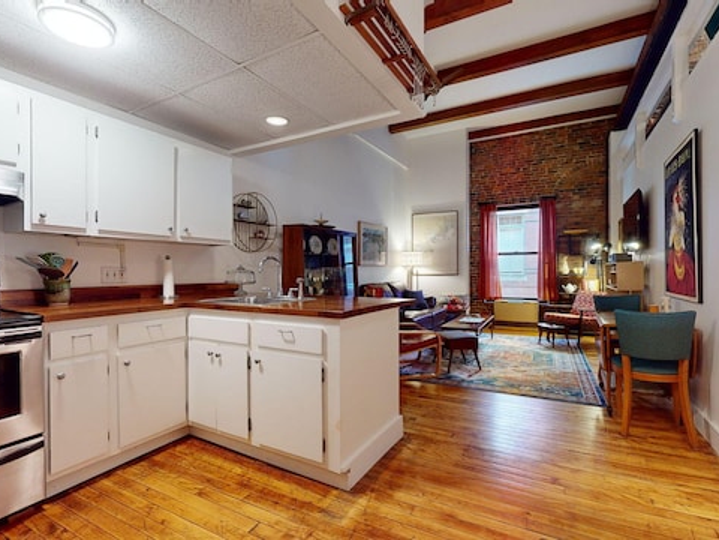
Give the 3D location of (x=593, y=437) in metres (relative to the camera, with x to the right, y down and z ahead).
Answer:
(1.65, 1.17, 2.48)

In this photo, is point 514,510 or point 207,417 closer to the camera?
point 514,510

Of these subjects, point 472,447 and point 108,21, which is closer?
point 108,21

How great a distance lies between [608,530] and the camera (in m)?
1.59

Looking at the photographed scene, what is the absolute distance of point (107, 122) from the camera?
7.44ft

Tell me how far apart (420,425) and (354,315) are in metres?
1.29

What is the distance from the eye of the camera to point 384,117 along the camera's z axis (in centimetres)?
260

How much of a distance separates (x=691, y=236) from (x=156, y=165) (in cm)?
397

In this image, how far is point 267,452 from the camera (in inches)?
86.0

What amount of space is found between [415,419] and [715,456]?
187 centimetres

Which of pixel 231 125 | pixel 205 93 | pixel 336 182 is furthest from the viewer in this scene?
pixel 336 182

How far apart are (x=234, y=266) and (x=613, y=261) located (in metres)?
4.88

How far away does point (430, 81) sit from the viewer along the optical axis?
2.47 metres

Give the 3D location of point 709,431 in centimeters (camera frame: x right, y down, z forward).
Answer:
(233, 107, 234)

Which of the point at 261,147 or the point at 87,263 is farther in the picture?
the point at 261,147

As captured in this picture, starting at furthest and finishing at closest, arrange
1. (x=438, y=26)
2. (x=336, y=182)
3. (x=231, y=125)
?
(x=336, y=182) → (x=438, y=26) → (x=231, y=125)

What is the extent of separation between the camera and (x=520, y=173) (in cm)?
713

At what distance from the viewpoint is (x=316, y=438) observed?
1.92 m

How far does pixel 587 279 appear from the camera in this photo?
624cm

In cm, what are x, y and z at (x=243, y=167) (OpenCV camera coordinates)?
(-119, -105, 366)

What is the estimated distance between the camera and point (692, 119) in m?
2.75

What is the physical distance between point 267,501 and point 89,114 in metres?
2.45

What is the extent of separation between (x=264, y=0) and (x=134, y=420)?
234 cm
